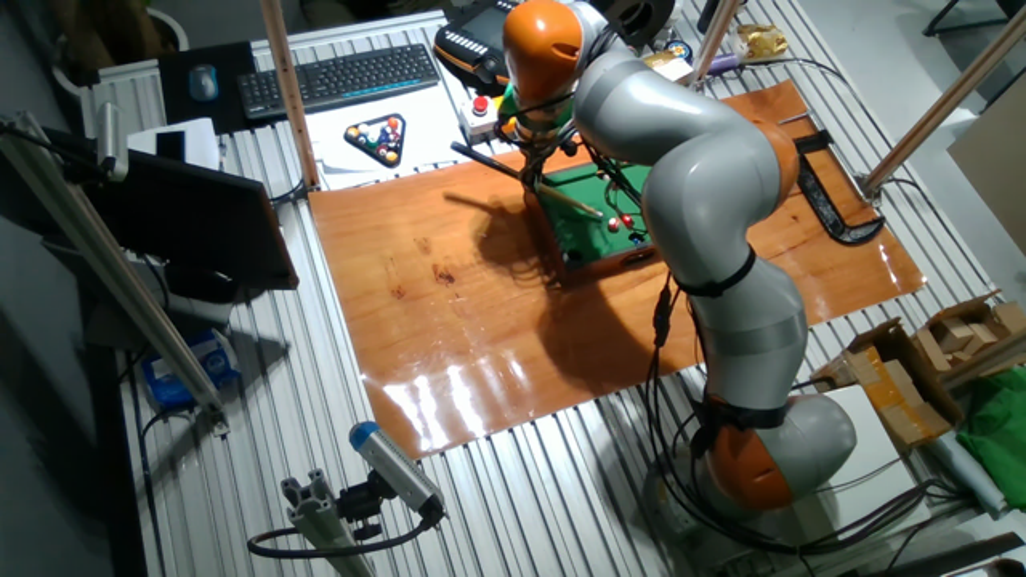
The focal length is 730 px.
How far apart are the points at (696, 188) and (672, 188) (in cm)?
2.8
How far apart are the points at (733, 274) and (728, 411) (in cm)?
18.9
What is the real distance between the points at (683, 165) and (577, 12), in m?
0.399
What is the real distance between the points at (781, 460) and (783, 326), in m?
0.177
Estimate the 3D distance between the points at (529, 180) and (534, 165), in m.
0.028
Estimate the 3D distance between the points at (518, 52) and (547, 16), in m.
0.066
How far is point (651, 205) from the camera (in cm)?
89.6
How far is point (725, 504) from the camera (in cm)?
97.7
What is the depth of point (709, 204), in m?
0.862
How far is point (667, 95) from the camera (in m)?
0.974
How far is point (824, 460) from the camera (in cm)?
96.6
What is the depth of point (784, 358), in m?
0.930
